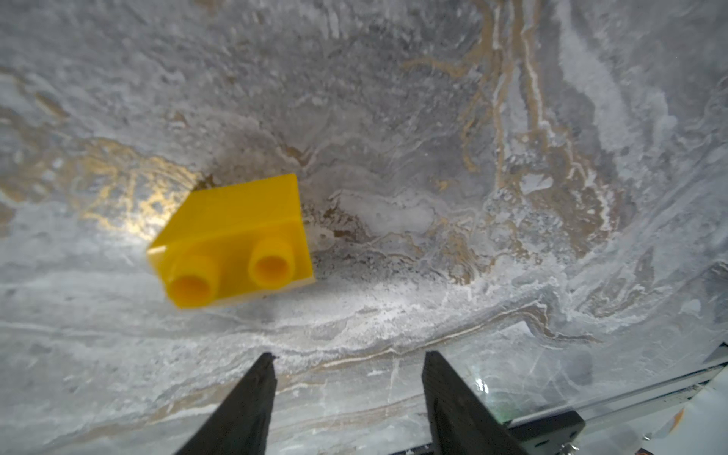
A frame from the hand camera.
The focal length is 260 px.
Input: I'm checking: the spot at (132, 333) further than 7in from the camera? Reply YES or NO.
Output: NO
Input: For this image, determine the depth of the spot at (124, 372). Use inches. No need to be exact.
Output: Roughly 4in
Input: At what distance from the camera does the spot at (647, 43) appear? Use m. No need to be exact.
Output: Roughly 0.09m
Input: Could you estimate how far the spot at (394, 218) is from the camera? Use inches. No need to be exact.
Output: Roughly 4in
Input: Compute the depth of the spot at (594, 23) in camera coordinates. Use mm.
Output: Roughly 81mm
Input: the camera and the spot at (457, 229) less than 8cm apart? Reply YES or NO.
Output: NO
